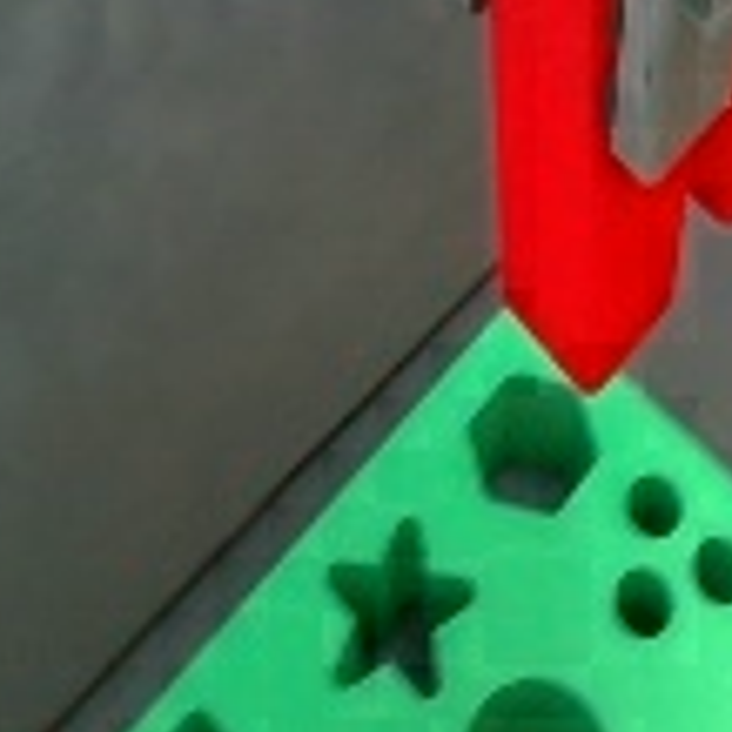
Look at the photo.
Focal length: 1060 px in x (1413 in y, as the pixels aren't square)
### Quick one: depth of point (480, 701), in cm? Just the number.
37.7

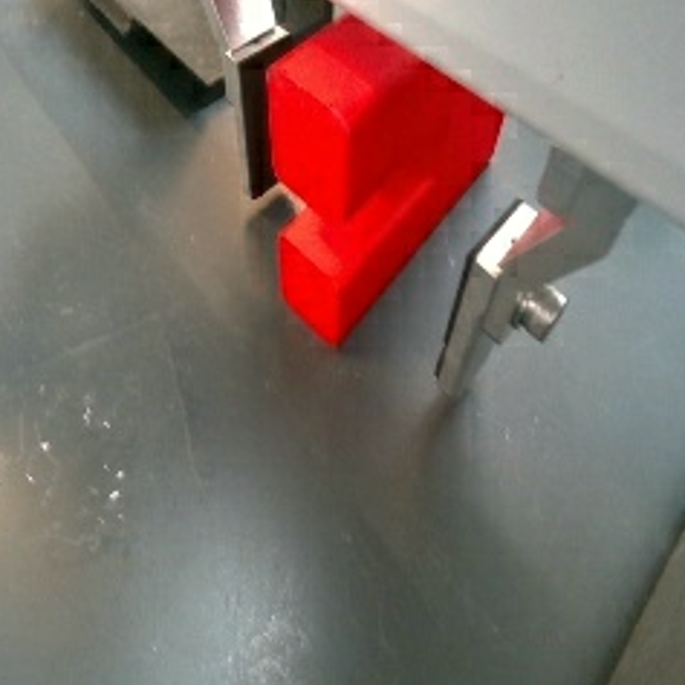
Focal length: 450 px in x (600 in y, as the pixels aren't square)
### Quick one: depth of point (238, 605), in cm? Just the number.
11.1

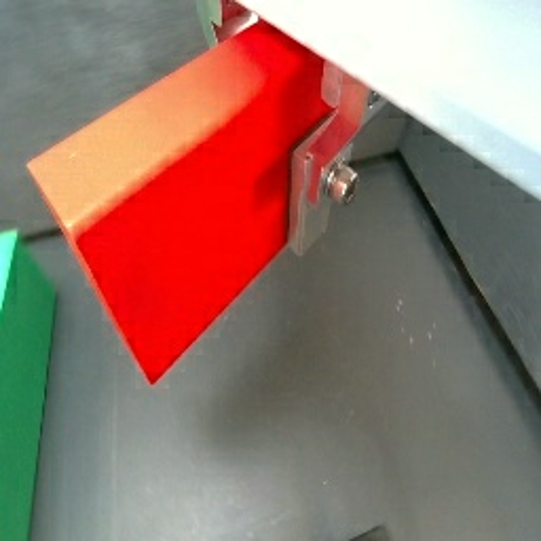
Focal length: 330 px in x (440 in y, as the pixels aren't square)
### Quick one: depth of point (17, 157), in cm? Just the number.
25.3

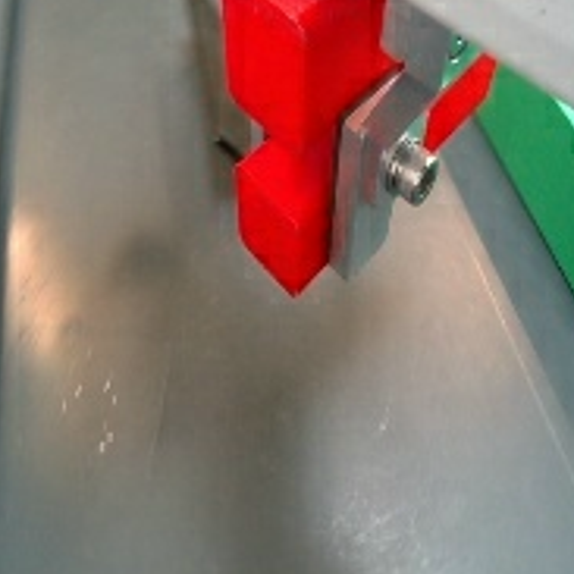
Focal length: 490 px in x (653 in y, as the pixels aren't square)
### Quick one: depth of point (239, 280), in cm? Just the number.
25.4

